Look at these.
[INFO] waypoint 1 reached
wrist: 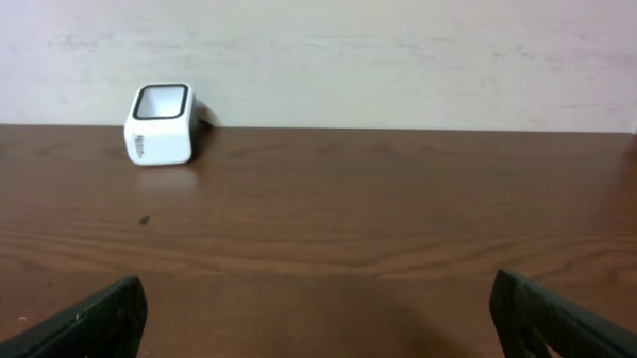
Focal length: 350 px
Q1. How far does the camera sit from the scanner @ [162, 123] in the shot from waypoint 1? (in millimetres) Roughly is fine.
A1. Around 465 millimeters.

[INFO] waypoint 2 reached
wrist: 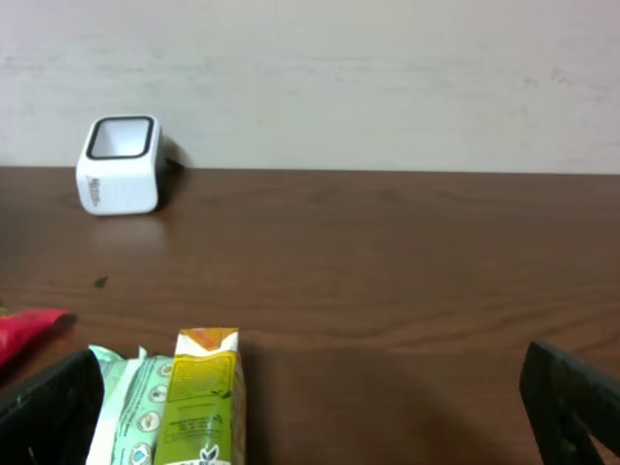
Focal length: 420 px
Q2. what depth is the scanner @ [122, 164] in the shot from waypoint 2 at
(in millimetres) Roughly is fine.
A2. Around 467 millimeters.

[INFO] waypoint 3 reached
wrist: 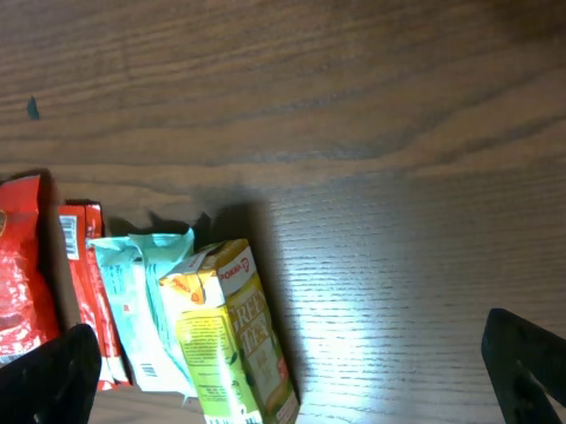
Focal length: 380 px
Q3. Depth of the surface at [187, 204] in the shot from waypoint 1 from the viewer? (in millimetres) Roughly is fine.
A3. Around 411 millimeters.

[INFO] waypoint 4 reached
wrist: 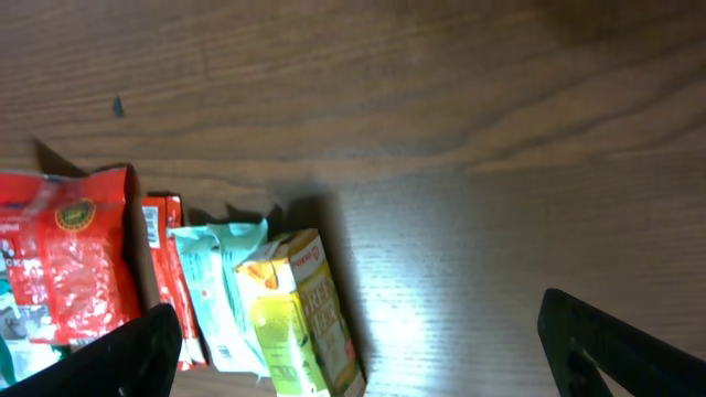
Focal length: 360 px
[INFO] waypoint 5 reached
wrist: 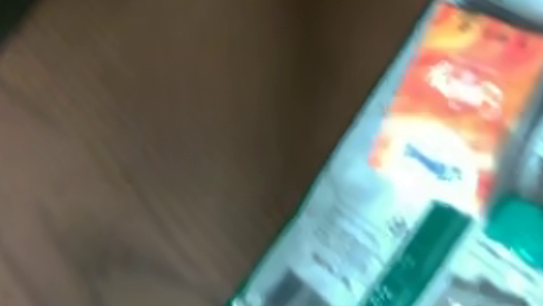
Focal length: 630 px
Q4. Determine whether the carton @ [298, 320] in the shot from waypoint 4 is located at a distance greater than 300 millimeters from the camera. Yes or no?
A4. No.

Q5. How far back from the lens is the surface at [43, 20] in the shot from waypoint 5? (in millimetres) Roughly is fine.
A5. Around 381 millimeters.

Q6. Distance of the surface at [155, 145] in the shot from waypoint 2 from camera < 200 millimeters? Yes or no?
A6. No.

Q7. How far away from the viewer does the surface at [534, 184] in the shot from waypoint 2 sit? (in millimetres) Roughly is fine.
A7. Around 579 millimeters.

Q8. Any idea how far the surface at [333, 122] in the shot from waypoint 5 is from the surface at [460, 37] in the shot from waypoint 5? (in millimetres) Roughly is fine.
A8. Around 81 millimeters.

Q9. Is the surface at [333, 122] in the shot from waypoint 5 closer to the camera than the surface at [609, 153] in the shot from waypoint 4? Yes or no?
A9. No.

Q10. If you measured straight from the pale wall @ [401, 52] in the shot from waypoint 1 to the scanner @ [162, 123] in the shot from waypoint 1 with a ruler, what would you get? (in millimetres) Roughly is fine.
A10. Around 377 millimeters.

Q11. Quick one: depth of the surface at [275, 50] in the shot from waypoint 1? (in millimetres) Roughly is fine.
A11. Around 549 millimeters.

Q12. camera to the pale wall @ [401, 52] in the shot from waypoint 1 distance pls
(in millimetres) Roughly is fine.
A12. Around 549 millimeters.

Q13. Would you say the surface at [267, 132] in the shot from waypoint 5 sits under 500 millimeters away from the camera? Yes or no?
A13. Yes.

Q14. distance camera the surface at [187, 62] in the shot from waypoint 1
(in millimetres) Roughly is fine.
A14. Around 560 millimeters.

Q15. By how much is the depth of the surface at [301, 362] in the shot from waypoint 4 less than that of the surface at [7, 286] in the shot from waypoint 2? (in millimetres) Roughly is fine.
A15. 162 millimeters.

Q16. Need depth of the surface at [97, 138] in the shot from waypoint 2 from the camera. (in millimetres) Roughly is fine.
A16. Around 499 millimeters.

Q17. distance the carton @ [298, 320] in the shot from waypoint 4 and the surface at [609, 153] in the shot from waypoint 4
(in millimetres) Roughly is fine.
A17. Around 202 millimeters.

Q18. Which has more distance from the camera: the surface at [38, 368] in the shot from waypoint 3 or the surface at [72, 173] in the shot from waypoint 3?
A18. The surface at [72, 173] in the shot from waypoint 3.

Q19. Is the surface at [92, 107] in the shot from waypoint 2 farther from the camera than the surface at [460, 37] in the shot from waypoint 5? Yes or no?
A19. Yes.

